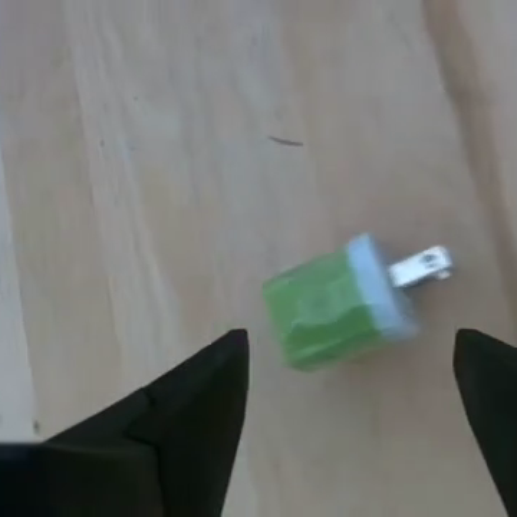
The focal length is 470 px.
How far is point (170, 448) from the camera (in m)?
0.061
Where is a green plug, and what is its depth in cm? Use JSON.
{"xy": [332, 306], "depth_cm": 12.3}
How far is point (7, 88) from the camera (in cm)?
20.5
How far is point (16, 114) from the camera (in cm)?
20.2
